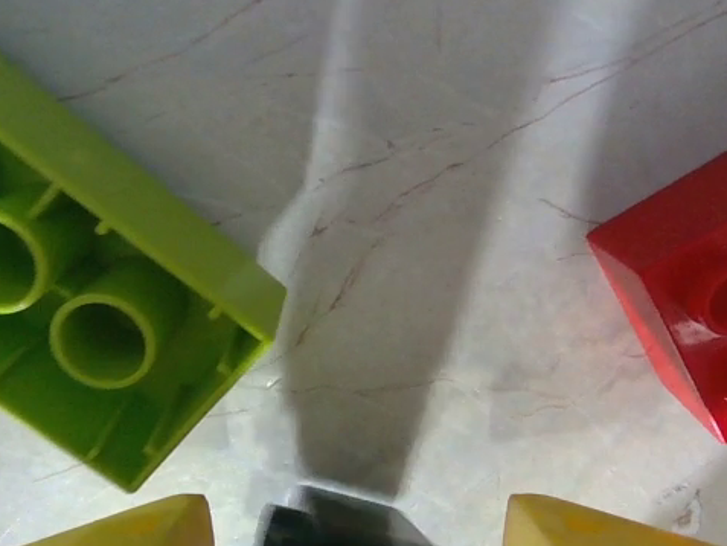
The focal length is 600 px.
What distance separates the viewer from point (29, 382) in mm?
79

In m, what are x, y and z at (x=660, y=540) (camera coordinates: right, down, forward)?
(0.036, 0.033, 0.071)

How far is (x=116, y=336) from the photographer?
0.08 metres

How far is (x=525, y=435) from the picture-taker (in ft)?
0.34

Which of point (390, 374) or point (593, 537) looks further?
point (390, 374)

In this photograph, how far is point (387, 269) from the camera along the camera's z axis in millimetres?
94

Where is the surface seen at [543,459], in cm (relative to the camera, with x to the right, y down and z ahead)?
(3.2, 3.4, 10.6)

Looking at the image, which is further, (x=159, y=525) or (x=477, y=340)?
(x=477, y=340)

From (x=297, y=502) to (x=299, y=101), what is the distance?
60mm

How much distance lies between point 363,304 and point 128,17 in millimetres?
53

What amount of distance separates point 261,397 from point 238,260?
0.093ft

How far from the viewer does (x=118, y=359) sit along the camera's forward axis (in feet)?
0.26

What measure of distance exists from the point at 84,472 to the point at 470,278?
76 mm

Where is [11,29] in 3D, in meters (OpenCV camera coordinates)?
(-0.048, -0.033, 0.082)

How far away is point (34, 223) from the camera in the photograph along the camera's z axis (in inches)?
2.78

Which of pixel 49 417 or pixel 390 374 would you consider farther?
pixel 390 374

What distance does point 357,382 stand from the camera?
0.10m

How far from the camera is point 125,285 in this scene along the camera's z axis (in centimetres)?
7.6

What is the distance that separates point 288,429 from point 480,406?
0.03m

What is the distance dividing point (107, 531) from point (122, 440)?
0.041ft

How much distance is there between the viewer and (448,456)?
0.347ft
